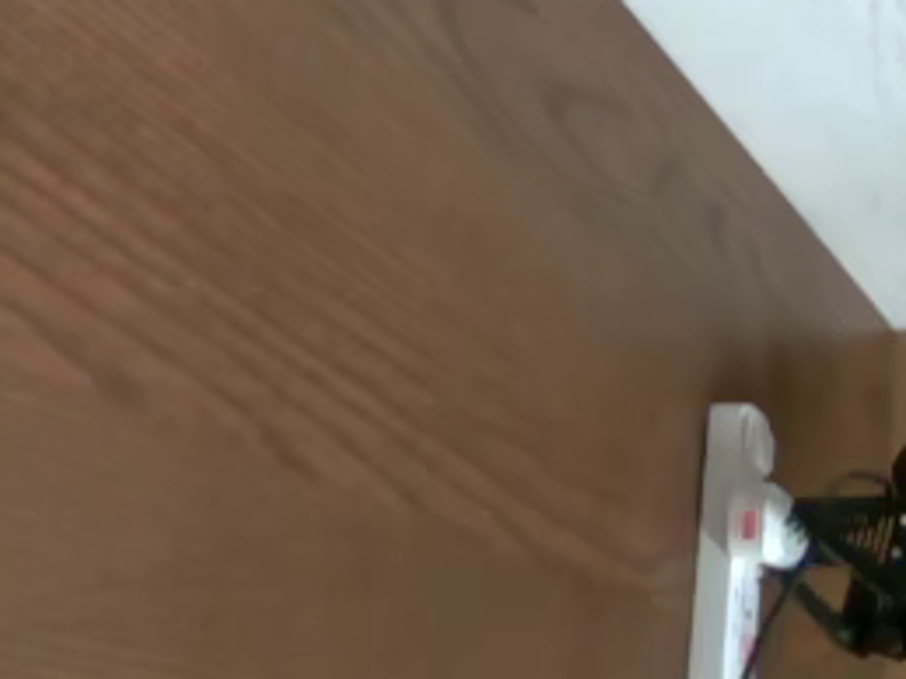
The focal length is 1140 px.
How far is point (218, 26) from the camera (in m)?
0.44
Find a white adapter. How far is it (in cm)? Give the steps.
Position in the image: (750, 540)
Edge pixels: (740, 672), (760, 410)
Size in the image = sqrt((760 - 740)^2 + (672 - 410)^2) = 263 px
Physical size ≈ 17.2 cm
Distance from the camera = focal length * physical size / size in the image = 1140 * 17.2 / 263 = 74.6 cm
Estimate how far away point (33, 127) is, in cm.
37.1
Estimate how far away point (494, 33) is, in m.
0.60
